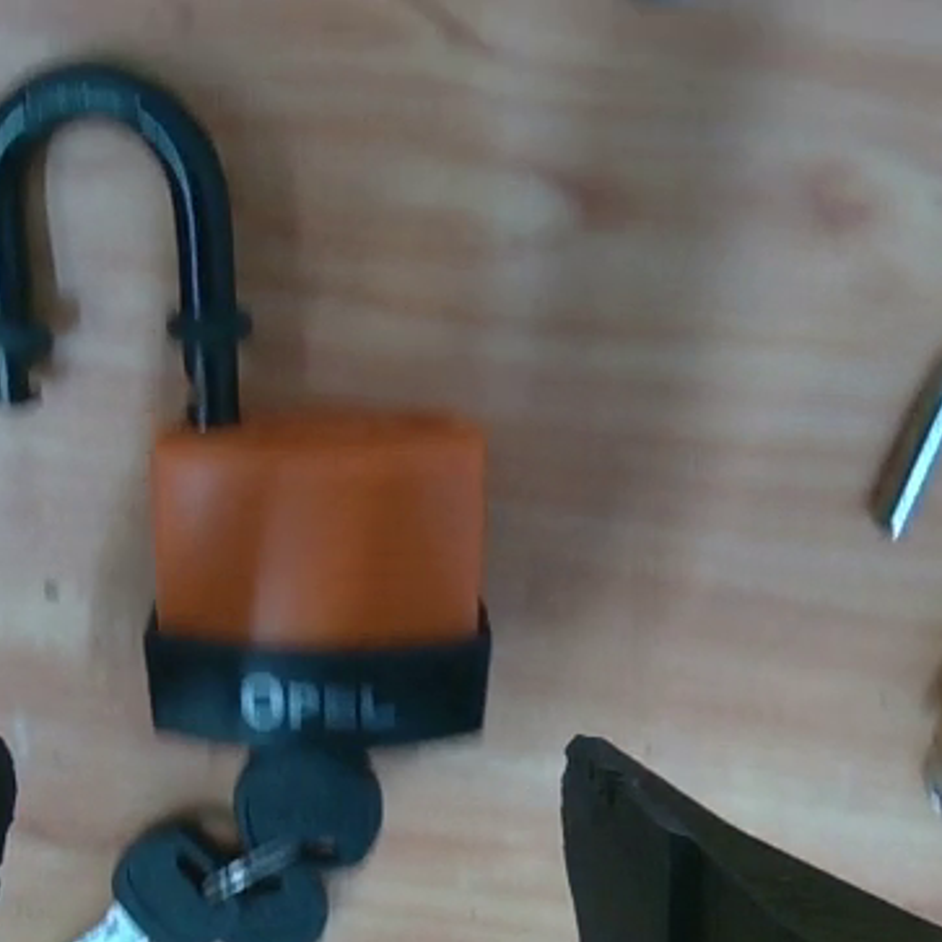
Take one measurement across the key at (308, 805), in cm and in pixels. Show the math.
True span: about 2.2 cm
Endpoints: (234, 801), (381, 810)
Apparent span = sqrt((381 - 234)^2 + (810 - 801)^2) = 147 px
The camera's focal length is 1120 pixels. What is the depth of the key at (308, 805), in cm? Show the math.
Distance from the camera = focal length * true span / apparent span = 1120 * 2.2 / 147 = 16.8 cm
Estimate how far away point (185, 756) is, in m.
0.184
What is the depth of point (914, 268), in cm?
14.2
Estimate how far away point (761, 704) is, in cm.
17.7
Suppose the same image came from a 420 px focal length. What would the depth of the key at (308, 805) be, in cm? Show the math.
Distance from the camera = focal length * true span / apparent span = 420 * 2.2 / 147 = 6.3 cm
